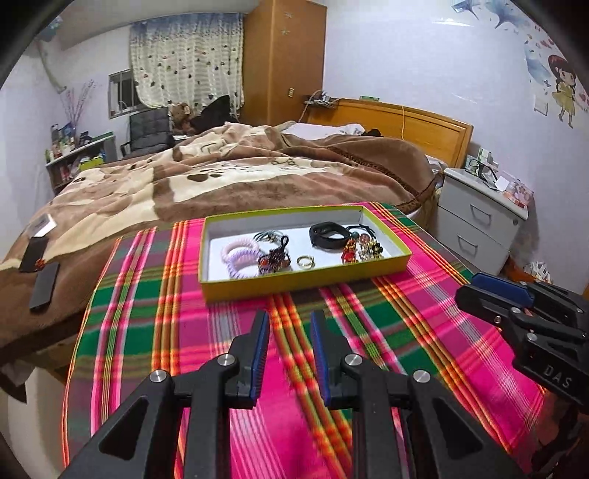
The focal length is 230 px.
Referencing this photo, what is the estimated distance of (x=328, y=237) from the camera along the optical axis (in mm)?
363

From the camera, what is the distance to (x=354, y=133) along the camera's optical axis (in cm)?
136.7

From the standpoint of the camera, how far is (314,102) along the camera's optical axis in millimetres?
1644

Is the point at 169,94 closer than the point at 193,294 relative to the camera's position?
No

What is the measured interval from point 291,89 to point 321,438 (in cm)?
222.1

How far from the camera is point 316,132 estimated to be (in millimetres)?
1431

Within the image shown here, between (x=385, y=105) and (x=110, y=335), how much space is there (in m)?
1.739

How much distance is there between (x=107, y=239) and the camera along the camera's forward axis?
43.5 cm

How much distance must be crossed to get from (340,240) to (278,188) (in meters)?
0.420

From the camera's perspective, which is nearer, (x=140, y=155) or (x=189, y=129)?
(x=140, y=155)

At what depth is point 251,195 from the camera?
633 mm

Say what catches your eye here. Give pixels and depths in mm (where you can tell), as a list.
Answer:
- dark beaded tassel (274,259): 280 mm
- black wristband (327,233)
- gold ring (304,262)
- shallow yellow-green box (306,280): 260 mm
- brown patterned blanket (220,176): 727 mm
- red charm (349,252): 322 mm

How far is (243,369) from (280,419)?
0.376ft

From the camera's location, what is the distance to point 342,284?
0.281m

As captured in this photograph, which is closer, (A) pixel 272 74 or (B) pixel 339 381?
(B) pixel 339 381

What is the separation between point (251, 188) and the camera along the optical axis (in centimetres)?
66.8

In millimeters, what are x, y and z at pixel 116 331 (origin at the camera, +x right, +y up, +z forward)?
(-199, -84, 190)

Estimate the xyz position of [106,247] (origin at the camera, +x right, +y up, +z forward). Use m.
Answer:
(-0.413, 0.022, 0.380)
